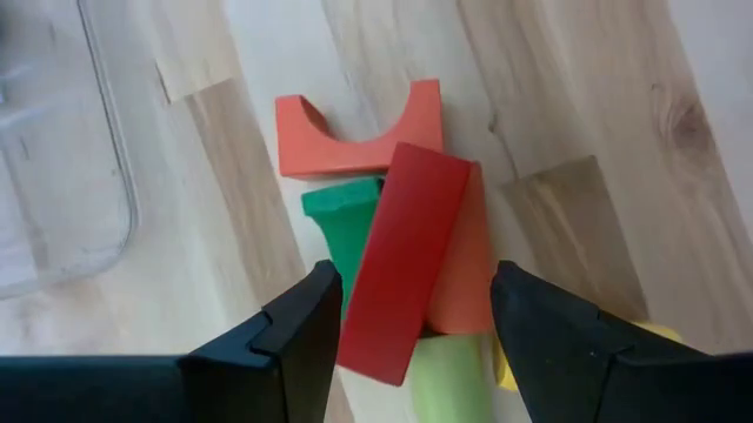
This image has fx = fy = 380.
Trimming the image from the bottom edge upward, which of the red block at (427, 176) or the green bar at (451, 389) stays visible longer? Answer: the red block
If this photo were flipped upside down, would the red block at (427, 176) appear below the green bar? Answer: yes
